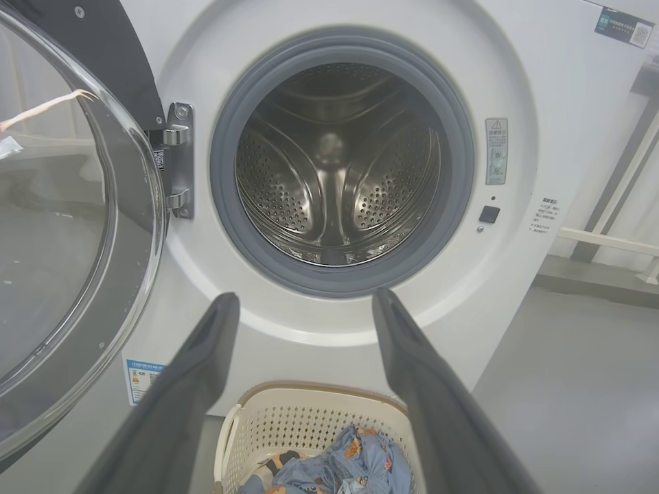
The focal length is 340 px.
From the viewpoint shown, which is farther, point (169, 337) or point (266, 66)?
point (169, 337)

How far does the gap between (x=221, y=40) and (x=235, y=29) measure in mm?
18

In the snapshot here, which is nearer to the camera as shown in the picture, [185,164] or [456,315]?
[185,164]

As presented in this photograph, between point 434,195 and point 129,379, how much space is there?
544 millimetres

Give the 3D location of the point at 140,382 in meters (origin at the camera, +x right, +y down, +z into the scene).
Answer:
(-0.306, 0.221, 0.533)

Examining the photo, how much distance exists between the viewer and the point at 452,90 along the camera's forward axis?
36.9 cm

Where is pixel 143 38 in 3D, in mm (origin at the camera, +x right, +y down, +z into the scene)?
(-181, -203, 309)

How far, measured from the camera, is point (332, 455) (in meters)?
0.511

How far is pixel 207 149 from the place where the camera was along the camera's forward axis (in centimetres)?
38.0

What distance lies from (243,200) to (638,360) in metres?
1.195

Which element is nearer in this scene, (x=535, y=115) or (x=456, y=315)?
(x=535, y=115)

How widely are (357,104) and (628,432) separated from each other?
2.958 feet

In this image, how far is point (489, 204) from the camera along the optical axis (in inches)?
17.01

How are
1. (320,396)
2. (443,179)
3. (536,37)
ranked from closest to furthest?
(536,37) → (443,179) → (320,396)

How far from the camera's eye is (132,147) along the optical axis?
228 millimetres

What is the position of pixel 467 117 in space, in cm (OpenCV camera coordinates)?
(15.6, -14.6, 38.3)

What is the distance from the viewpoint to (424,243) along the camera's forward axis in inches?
17.98

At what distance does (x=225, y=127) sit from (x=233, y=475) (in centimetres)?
44.5

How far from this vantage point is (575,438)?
2.295ft

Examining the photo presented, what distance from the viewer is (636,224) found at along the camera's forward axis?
1.274 m

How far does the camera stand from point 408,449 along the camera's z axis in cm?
50.6

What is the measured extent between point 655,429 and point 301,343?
85.5 cm

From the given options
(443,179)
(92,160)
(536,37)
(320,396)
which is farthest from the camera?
(320,396)
